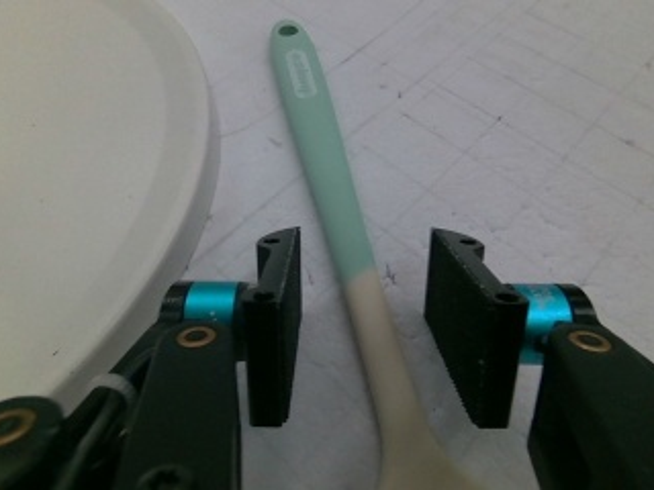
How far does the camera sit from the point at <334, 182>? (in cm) 12.5cm
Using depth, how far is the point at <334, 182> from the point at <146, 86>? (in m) 0.067m
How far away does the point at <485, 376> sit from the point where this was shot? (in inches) 2.9in
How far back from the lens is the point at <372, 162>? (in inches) 5.3in
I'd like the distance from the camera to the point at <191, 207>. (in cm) 11.4cm
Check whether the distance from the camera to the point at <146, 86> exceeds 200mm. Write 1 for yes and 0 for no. 0
